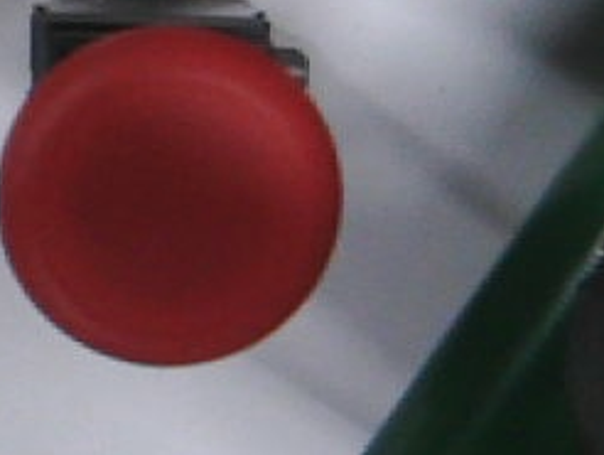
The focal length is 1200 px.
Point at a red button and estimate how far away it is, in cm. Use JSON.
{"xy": [170, 193], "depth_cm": 13.0}
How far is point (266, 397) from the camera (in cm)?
21.5
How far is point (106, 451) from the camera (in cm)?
21.4
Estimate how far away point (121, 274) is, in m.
0.131
